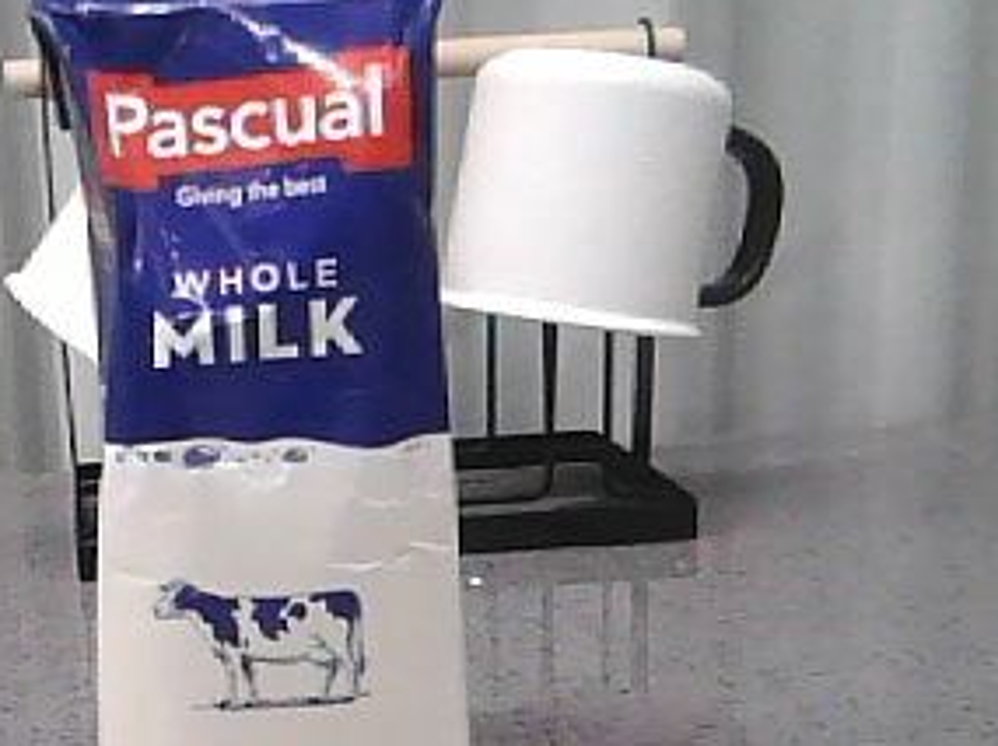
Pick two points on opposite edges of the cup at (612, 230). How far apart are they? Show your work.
True size ≈ 8.7 cm
Edge pixels: (599, 329), (636, 58)
Size in the image = √((636 - 599)² + (329 - 58)²) = 274 px
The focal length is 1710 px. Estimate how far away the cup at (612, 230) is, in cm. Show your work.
Depth = focal length · true size / size in the image = 1710 · 8.7 / 274 = 54.3 cm
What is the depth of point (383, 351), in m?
0.30
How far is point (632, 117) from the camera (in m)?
0.56
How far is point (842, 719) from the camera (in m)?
0.46
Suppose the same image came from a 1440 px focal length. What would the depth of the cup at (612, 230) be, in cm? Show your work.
Depth = focal length · true size / size in the image = 1440 · 8.7 / 274 = 45.7 cm
